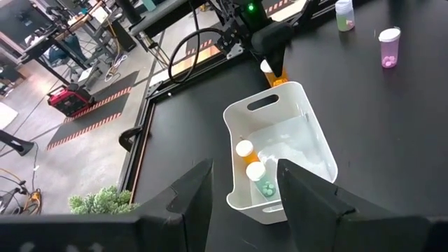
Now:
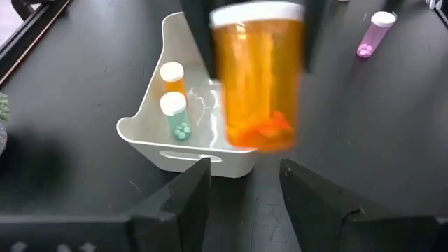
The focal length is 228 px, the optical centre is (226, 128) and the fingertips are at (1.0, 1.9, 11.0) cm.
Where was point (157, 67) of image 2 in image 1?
[233, 149]
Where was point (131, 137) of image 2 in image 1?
[240, 206]
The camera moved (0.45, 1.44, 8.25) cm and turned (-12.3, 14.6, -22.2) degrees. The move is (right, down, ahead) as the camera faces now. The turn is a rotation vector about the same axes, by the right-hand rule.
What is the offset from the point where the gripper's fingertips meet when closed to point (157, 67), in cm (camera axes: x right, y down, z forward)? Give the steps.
Same point in image 1: (233, 149)
Lens distortion: small
With the camera's turn undone = (233, 149) rotated by (12.3, -14.6, 22.2) degrees = (176, 90)
Shift in y = 90 − 67 = 23 px
Pixels from centre = 90 − 128 = -38 px
Depth = (focal length × move down − pixels from centre × move ahead) / shift = (228 × 1.44 − (-38) × 8.25) / 23 = (328.32 − (-313.5)) / 23 = 641.82 / 23 = 27.9 cm
Right of the camera = (x − centre x) × depth / focal length = (157 − 226) × 27.9 / 228 = -8.4 cm
Down from the camera = (y − centre y) × depth / focal length = (67 − 128) × 27.9 / 228 = -7.5 cm
Offset = (right, down, depth) − fingertips = (-8.4, -7.5, 27.9) − (1.0, 1.9, 11.0) = (-9.4, -9.4, 16.9) cm
Between the fingers? no
